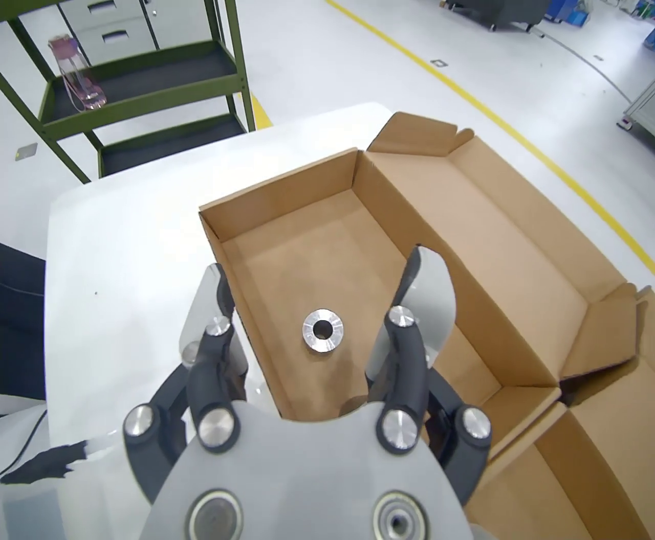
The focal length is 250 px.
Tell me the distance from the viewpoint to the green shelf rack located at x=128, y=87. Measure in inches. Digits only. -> 31.6
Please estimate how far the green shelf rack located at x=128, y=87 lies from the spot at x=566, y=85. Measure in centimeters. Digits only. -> 288.3
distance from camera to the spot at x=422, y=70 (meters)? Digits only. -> 1.680
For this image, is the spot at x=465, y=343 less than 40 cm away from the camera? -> yep
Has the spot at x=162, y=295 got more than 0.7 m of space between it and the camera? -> nope
